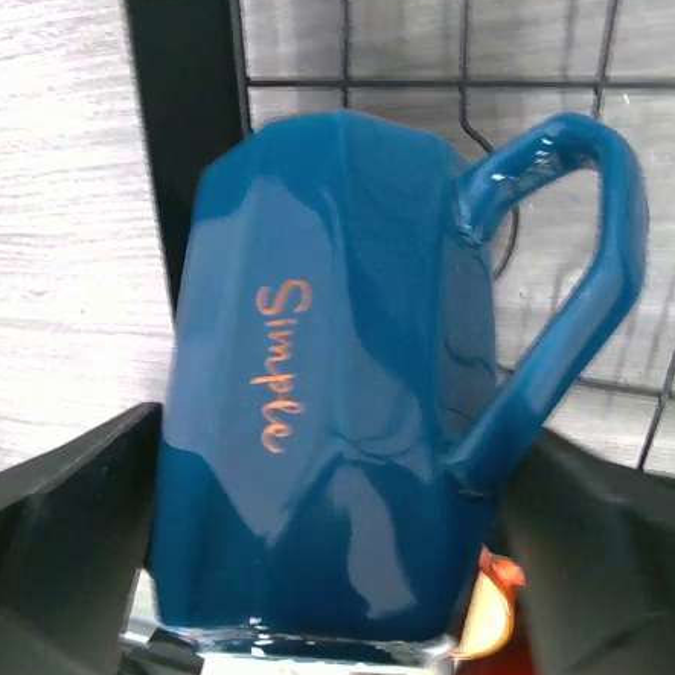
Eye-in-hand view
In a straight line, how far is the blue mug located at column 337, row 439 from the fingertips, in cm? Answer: 5.5 cm.
